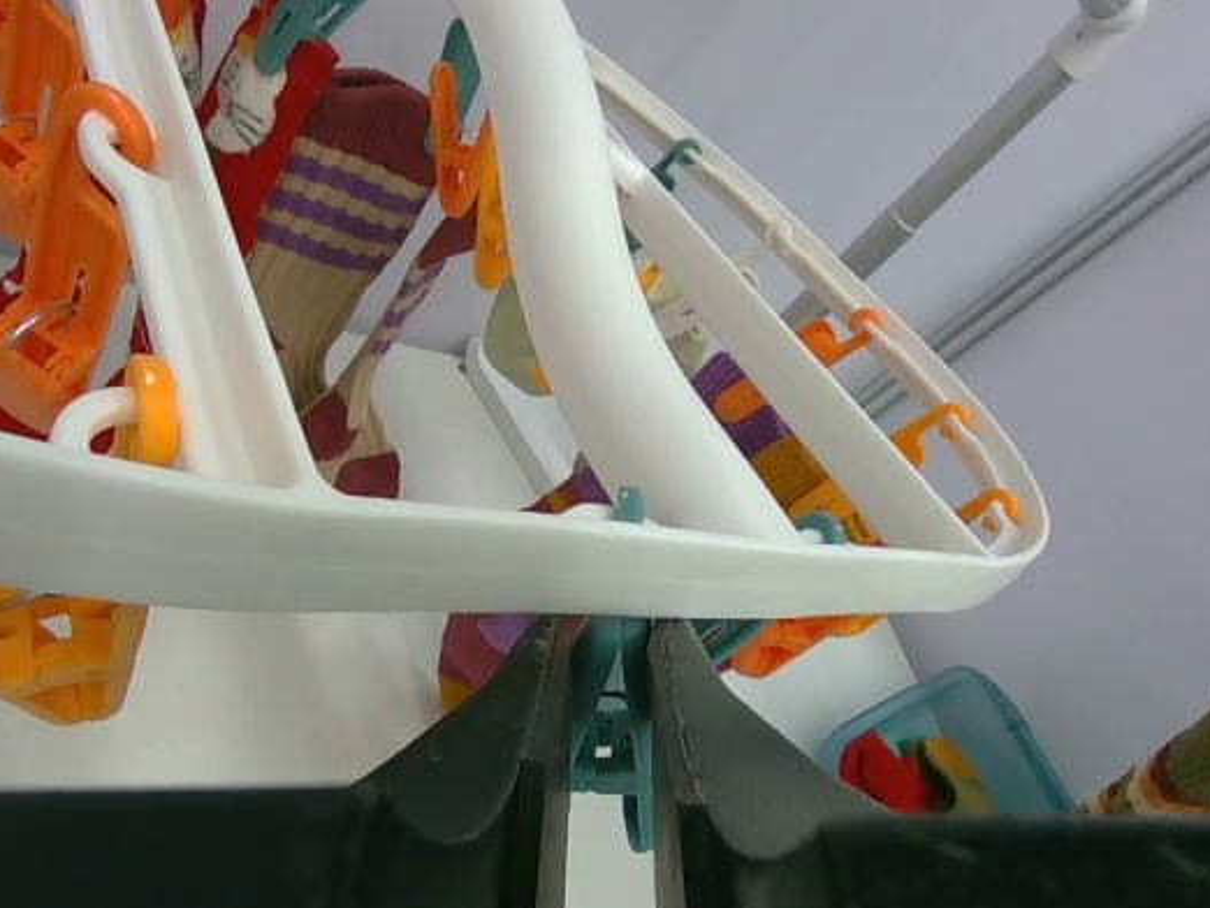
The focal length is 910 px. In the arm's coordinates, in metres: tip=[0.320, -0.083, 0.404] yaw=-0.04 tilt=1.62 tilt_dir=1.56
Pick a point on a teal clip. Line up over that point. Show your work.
Teal clip: at (610, 737)
Spot straight below the gripper: (608, 634)
Gap right in the picture ≈ 0.001 m
Gap up in the picture ≈ -0.018 m
Picture right, in the arm's axes = (cos(yaw), sin(yaw)) = (cos(-0.04), sin(-0.04)) = (0.999, -0.040)
Picture up, in the arm's axes = (-sin(yaw), cos(yaw)) = (0.040, 0.999)
Move = gap right × picture right + gap up × picture up = 0.001 × (0.999, -0.040) + (-0.018) × (0.040, 0.999) = (0.000, -0.018) m
Target = tip + move = (0.320, -0.083) + (0.000, -0.018) = (0.320, -0.101) m
Distance to move = √(0.000² + (-0.018)²) = 0.018 m
Lined up before the move (within 0.02 m)? 0.018 < 0.02, so yes
